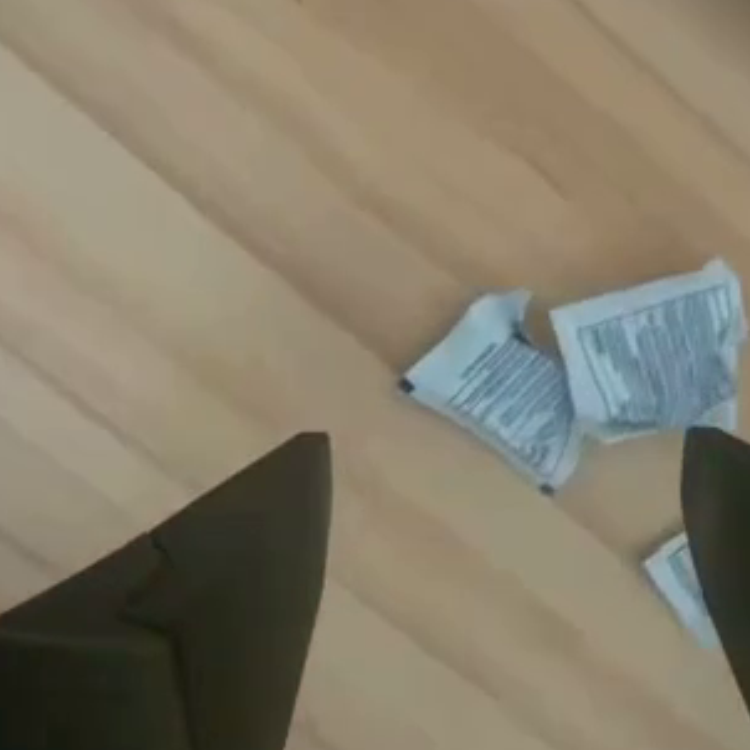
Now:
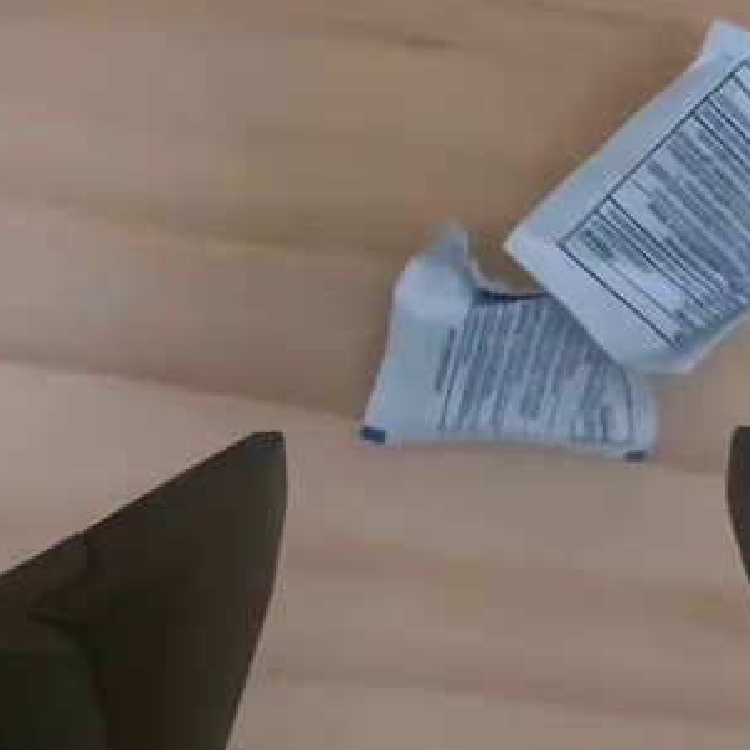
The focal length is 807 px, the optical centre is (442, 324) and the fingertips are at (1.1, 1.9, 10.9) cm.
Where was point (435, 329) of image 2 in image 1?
[483, 340]
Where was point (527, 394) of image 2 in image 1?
[510, 409]
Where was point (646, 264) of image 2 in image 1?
[618, 367]
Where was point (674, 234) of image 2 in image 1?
[641, 359]
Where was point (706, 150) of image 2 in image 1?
[681, 321]
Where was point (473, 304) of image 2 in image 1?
[510, 337]
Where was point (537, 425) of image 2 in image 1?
[505, 432]
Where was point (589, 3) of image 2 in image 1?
[653, 210]
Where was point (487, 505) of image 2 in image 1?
[443, 473]
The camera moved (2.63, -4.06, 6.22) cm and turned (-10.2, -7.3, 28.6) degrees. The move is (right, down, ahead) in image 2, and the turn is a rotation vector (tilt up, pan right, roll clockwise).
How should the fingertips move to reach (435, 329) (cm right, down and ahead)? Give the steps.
In image 1: (483, 340)
Lens distortion: small
Without the rotation = (483, 340) rotated by (10.2, 7.3, -28.6) degrees = (551, 152)
Disparity in y = 152 - 329 = -177 px
Pixels from centre = 152 - 324 = -172 px
Depth = (focal length * move down - pixels from centre * move ahead) / disparity = (807 * (-4.06) - (-172) * 6.22) / (-177) = (-3276.42 - (-1069.84)) / (-177) = -2206.58 / (-177) = 12.5 cm
Right of the camera = (x - centre x) * depth / focal length = (435 - 442) * 12.5 / 807 = -0.1 cm
Down from the camera = (y - centre y) * depth / focal length = (329 - 324) * 12.5 / 807 = 0.1 cm
From the fingertips = (right, down, depth) - fingertips = (-0.1, 0.1, 12.5) - (1.1, 1.9, 10.9) = (-1.2, -1.8, 1.6) cm
Between the fingers? no
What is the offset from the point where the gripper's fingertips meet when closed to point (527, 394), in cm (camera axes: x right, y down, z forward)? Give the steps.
In image 1: (510, 409)
Lens distortion: small
Without the rotation = (510, 409) rotated by (10.2, 7.3, -28.6) degrees = (609, 201)
Disparity in y = 201 - 394 = -193 px
Pixels from centre = 201 - 324 = -123 px
Depth = (focal length * move down - pixels from centre * move ahead) / disparity = (807 * (-4.06) - (-123) * 6.22) / (-193) = (-3276.42 - (-765.06)) / (-193) = -2511.36 / (-193) = 13.0 cm
Right of the camera = (x - centre x) * depth / focal length = (527 - 442) * 13.0 / 807 = 1.4 cm
Down from the camera = (y - centre y) * depth / focal length = (394 - 324) * 13.0 / 807 = 1.1 cm
From the fingertips = (right, down, depth) - fingertips = (1.4, 1.1, 13.0) - (1.1, 1.9, 10.9) = (0.3, -0.8, 2.1) cm
Between the fingers? no
